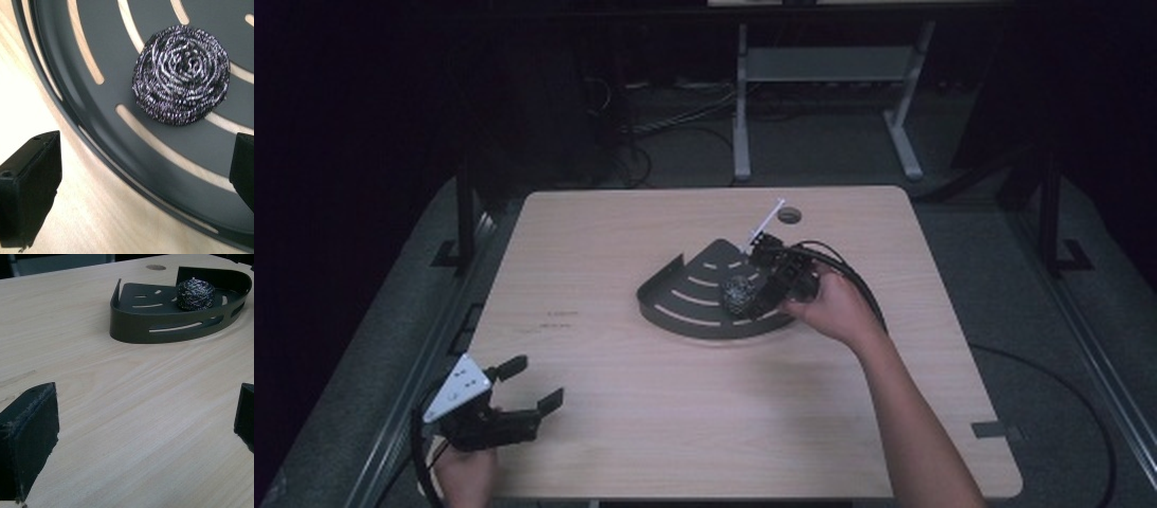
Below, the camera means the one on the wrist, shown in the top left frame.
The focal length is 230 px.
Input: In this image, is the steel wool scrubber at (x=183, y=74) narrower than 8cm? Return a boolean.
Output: True
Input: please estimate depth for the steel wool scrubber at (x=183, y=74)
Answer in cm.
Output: 13.4cm.
